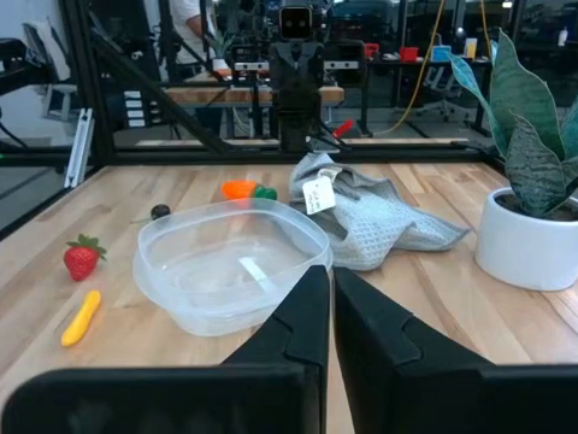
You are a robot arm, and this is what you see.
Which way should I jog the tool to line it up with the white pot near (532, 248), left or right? Going by the photo, right.
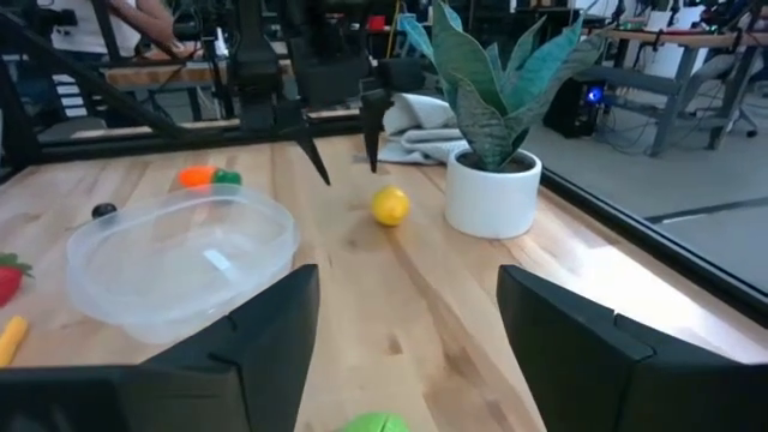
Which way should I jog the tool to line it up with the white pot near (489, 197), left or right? Going by the photo, right.
